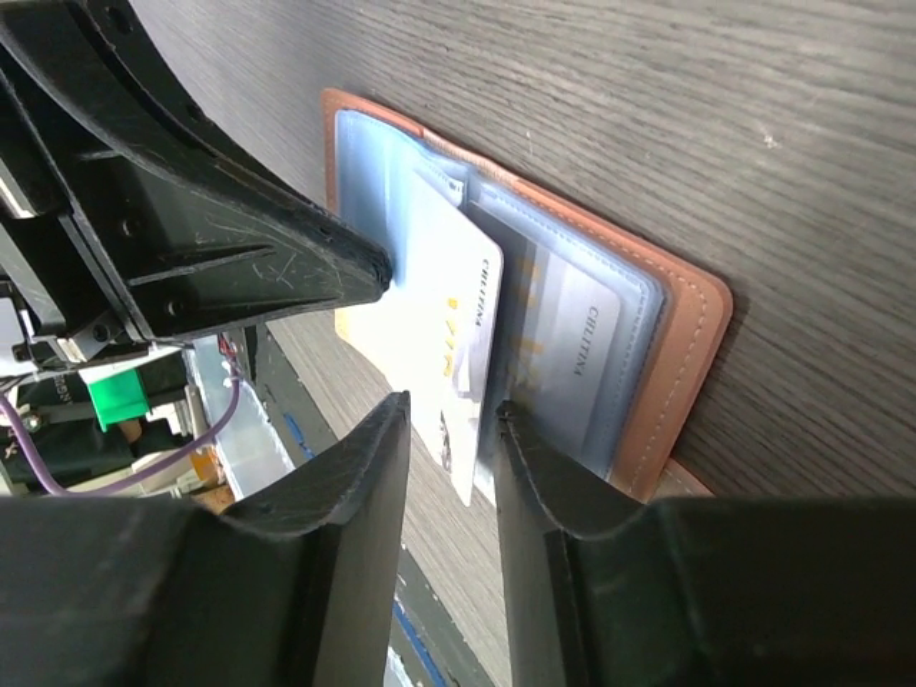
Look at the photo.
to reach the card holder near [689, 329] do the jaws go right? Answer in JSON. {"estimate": true}
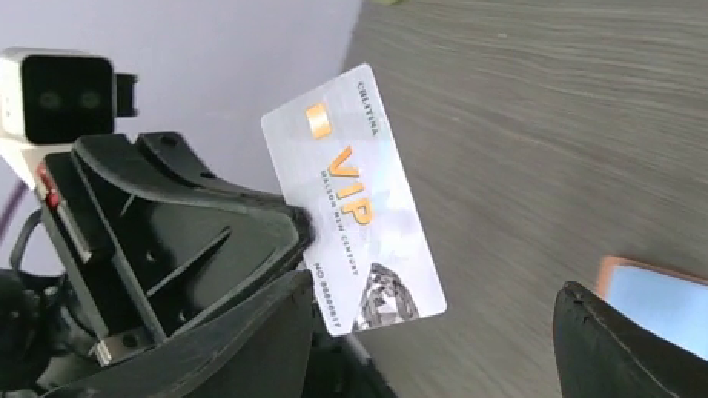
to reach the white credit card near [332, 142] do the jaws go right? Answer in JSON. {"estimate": false}
